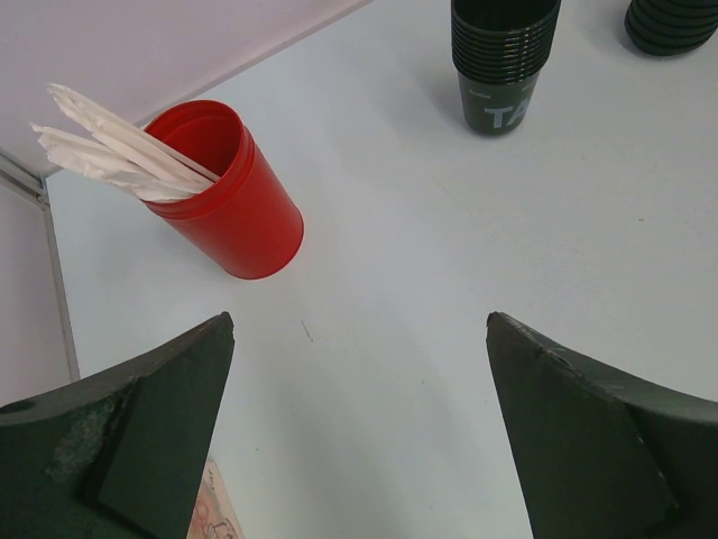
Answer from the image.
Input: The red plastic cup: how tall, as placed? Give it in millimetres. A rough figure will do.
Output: 152 mm
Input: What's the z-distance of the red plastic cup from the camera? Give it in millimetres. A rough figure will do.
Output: 386 mm
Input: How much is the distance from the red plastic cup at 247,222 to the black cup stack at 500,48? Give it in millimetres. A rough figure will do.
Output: 260 mm
